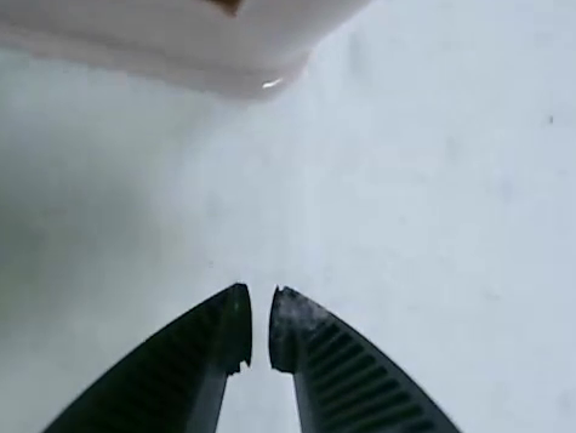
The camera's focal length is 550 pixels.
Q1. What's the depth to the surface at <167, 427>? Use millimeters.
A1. 90

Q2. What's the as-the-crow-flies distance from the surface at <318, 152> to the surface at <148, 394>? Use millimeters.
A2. 98

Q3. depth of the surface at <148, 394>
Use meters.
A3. 0.097

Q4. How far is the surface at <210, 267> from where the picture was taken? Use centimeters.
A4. 16.3

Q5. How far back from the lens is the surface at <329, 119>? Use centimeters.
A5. 17.4

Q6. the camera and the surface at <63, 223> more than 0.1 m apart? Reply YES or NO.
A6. YES

